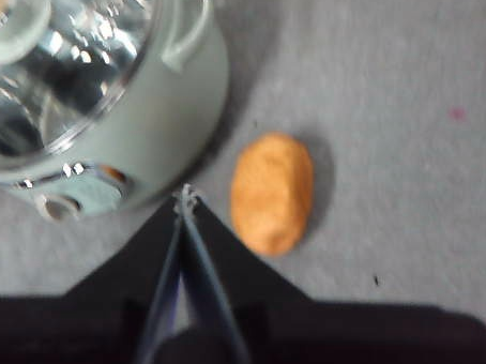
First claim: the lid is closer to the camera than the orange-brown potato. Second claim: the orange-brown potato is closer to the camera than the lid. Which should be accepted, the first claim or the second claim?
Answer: the second claim
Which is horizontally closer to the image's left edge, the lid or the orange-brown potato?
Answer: the lid
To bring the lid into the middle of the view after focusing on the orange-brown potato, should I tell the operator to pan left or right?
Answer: left
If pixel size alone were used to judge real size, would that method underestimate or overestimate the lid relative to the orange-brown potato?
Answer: underestimate
